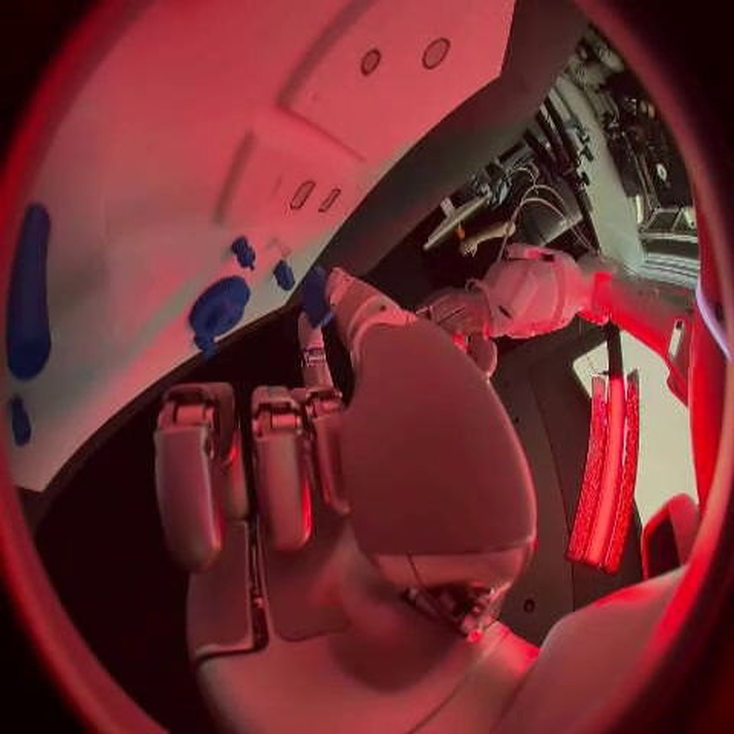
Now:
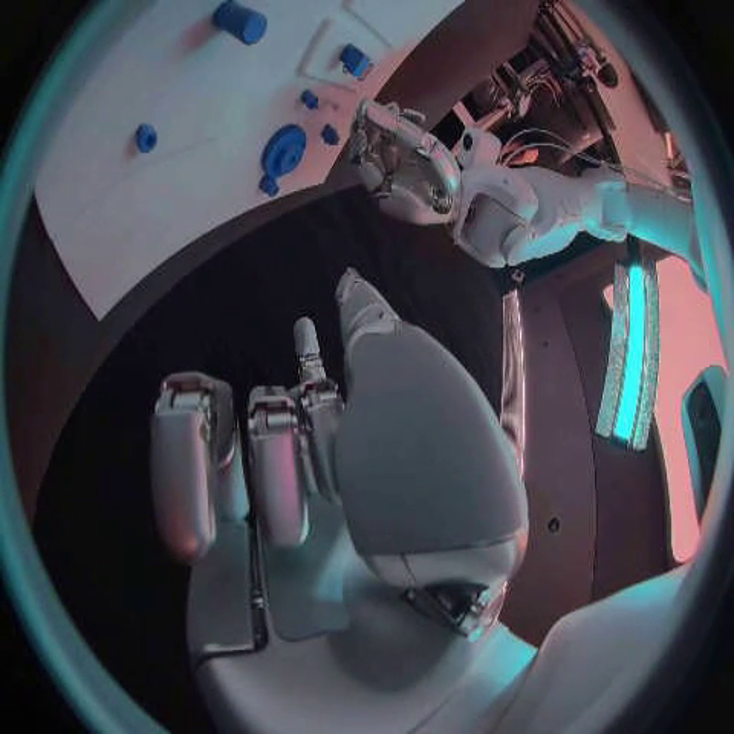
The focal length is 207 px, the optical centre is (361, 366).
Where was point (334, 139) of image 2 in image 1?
[289, 283]
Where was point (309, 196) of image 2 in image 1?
[267, 317]
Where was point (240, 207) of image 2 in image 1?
[173, 365]
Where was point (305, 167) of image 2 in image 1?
[254, 305]
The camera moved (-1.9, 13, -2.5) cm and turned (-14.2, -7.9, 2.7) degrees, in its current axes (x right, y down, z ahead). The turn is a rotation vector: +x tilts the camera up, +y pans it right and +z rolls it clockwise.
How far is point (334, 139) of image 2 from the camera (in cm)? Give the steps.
In image 1: (289, 283)
Lens distortion: too large to triangulate
Estimated depth ≈ 21.3 cm
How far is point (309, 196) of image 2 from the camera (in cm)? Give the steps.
In image 1: (267, 317)
Lens distortion: too large to triangulate
Estimated depth ≈ 35.7 cm
